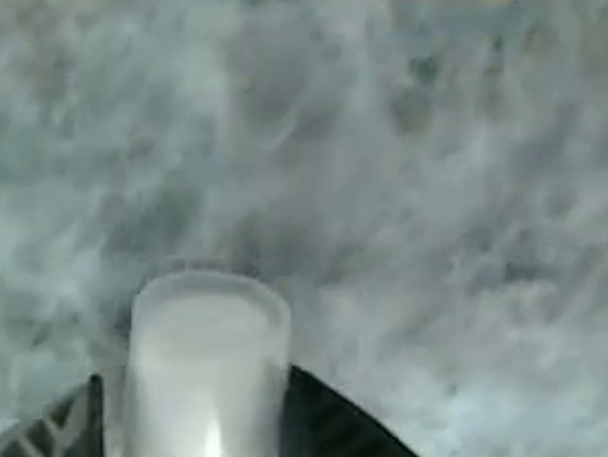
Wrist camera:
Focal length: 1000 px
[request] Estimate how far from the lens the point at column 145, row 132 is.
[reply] 10.5 cm
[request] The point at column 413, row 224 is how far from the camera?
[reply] 12.1 cm
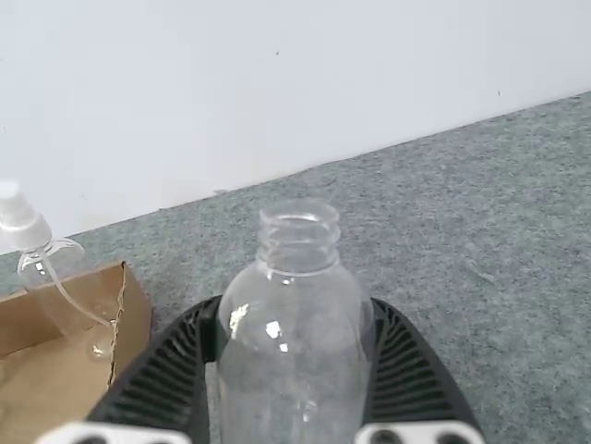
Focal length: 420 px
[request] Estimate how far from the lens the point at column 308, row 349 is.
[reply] 10.7 cm
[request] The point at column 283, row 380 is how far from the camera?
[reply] 10.7 cm
